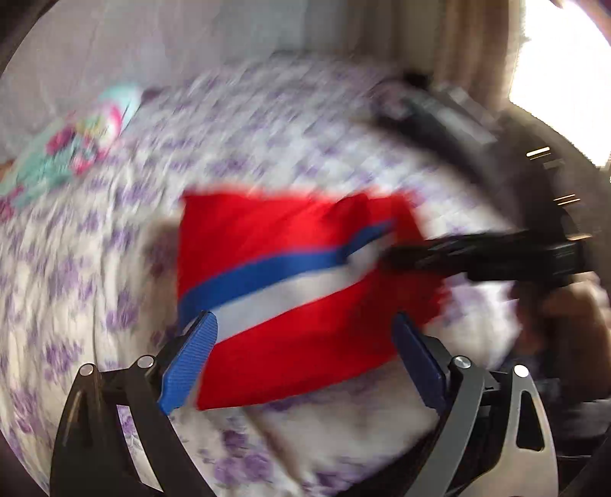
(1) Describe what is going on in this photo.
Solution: A folded red cloth item with a blue and a white stripe lies on a bed with a white and purple floral cover. The camera's own gripper reaches in from the bottom, and a hand at the right holds another dark device whose tip is at the cloth. A teal and pink patterned item lies at the upper left.
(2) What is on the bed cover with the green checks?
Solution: The cover has purple flowers, not green checks.
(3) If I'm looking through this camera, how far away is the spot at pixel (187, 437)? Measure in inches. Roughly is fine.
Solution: 4
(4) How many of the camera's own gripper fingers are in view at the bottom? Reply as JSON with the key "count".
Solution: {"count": 2}
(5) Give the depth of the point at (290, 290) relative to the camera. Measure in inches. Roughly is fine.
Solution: 6
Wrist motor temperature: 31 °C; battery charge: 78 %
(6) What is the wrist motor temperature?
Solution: 31 °C
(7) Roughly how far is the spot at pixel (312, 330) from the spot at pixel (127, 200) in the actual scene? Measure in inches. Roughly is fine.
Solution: 12
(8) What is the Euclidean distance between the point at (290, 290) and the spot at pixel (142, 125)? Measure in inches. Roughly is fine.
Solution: 25
